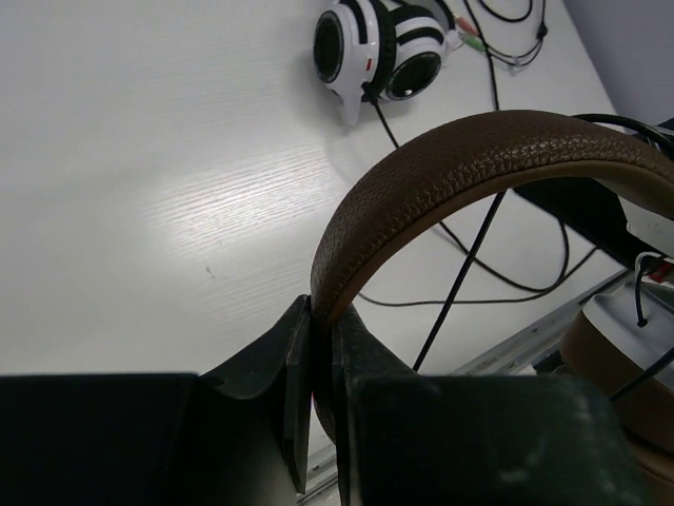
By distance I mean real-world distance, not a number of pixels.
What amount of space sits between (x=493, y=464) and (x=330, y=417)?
0.065ft

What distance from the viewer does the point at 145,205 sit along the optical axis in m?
0.36

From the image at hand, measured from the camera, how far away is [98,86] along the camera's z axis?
36.7 centimetres

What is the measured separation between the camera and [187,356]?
0.35m

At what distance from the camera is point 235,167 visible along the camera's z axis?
0.40 meters

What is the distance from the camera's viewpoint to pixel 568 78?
62.4 cm

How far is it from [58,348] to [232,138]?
0.772 ft

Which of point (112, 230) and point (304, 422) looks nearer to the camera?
point (304, 422)

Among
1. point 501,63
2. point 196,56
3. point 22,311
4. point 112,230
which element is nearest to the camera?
point 22,311

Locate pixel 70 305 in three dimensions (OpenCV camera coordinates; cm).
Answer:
(-21.4, 3.7, 32.4)

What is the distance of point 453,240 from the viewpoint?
0.48 m

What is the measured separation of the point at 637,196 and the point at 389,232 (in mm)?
70

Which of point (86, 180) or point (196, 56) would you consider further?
point (196, 56)

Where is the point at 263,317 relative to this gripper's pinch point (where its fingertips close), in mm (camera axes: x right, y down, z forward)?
(-64, 38, 229)

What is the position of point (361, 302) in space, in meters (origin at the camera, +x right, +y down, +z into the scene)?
(0.022, 0.044, 0.418)

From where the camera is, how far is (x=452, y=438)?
0.100 ft

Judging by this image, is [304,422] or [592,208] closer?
[304,422]

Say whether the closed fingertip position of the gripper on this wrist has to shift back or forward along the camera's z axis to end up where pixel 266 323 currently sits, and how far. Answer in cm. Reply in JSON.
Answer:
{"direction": "forward", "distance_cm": 22.9}

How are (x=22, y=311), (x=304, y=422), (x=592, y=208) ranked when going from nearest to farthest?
(x=304, y=422)
(x=592, y=208)
(x=22, y=311)

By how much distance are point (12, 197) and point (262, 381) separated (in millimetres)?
359

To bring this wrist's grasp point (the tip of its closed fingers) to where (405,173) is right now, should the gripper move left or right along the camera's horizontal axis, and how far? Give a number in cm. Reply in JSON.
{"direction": "right", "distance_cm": 2.3}

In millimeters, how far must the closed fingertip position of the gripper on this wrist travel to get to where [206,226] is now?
260

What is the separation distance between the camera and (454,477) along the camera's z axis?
0.03 m

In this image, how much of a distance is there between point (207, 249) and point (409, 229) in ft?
0.99

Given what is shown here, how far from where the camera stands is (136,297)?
34.3cm

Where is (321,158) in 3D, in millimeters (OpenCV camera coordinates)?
(-19, -106, 437)

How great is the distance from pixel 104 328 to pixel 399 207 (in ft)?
1.02
